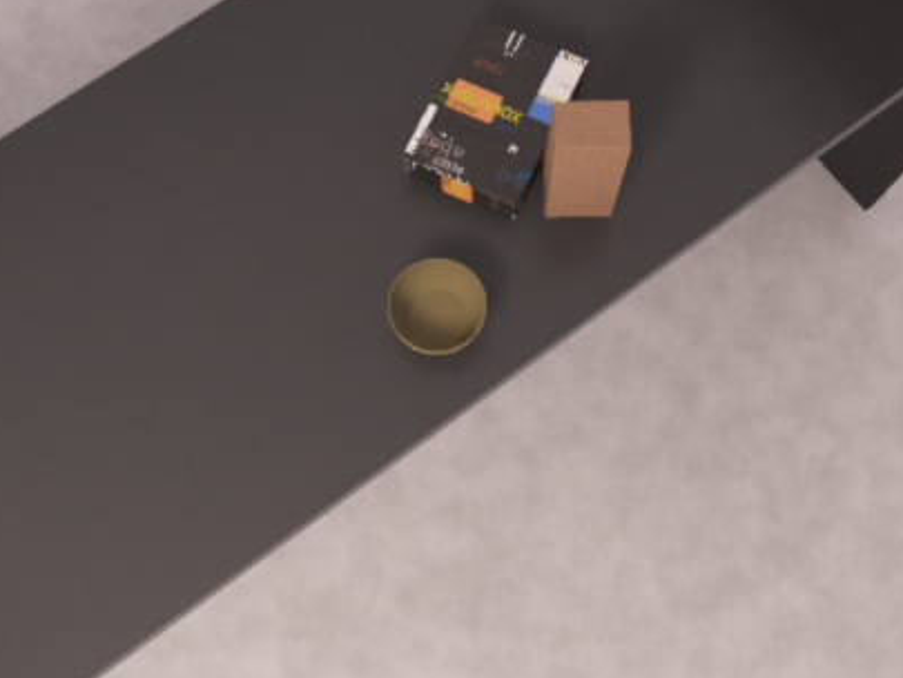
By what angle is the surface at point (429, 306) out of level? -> 1°
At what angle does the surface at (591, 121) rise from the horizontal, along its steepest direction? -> 0°
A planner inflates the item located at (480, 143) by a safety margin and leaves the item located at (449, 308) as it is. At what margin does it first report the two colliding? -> 7.5 centimeters
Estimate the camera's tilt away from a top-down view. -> 17°
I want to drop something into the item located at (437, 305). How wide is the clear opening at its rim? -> 8.8 centimeters
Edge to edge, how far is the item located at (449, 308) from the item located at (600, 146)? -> 10.1 centimeters
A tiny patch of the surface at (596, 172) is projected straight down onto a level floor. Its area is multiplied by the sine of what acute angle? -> 0°
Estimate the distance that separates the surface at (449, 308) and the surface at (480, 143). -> 16.1 centimeters
